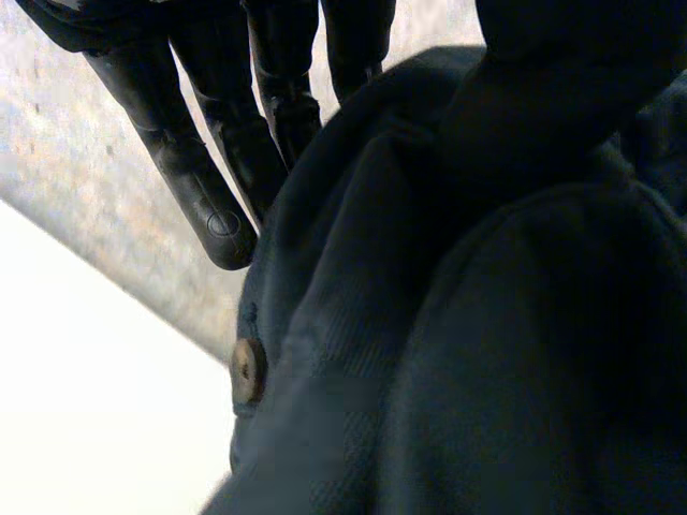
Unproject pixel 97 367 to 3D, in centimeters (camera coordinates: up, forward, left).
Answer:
(-10.4, 40.8, 24.1)

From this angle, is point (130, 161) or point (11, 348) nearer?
point (11, 348)

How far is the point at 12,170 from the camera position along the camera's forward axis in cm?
48.5

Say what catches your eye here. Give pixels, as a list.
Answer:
- round button (248, 370)
- navy garment (451, 323)

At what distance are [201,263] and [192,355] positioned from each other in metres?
0.107

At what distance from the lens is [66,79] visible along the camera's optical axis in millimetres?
474

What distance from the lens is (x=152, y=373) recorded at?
1.404 feet

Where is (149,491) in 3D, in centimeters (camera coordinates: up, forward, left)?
(-20.7, 37.3, 17.4)

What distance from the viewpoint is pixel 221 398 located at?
1.497 feet

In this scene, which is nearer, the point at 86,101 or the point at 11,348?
the point at 11,348

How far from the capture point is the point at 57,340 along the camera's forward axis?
40.6 centimetres

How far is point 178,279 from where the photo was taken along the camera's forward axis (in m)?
0.498

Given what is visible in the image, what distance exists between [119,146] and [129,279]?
15.5 cm

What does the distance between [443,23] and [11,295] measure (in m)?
0.531

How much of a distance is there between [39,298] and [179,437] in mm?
201

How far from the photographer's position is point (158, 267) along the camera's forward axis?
19.54 inches

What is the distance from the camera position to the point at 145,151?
48.1 centimetres
